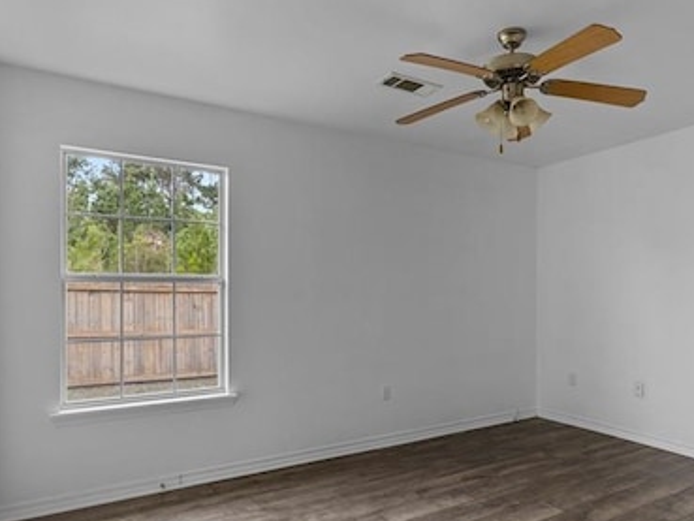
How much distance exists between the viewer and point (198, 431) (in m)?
3.83

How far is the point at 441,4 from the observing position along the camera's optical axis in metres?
2.50

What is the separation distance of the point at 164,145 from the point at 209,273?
885 millimetres

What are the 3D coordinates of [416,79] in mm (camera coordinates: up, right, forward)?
(1084, 440, 3360)

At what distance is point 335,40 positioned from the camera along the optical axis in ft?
9.61

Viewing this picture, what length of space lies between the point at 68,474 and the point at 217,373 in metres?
1.02

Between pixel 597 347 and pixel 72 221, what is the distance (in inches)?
166

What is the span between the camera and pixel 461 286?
5.02m

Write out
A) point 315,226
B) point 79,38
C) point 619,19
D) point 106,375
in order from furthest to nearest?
point 315,226 > point 106,375 > point 79,38 > point 619,19

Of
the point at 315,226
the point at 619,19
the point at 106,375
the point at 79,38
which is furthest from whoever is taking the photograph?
the point at 315,226

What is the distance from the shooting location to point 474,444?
4.45 meters

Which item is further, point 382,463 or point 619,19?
point 382,463

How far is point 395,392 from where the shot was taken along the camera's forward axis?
15.2ft

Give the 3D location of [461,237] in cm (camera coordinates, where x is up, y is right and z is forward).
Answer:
(20, 109, 504)

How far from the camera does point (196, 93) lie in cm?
379

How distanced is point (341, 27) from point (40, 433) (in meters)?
2.82

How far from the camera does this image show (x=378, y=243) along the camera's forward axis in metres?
4.62

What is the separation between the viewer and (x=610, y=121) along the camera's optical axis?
13.0 ft

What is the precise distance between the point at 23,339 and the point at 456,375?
326 centimetres

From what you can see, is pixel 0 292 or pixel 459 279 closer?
pixel 0 292

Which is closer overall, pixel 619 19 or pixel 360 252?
pixel 619 19

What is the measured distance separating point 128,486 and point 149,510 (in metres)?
0.30

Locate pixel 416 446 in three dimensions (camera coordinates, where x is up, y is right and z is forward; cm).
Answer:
(-156, 60, 450)
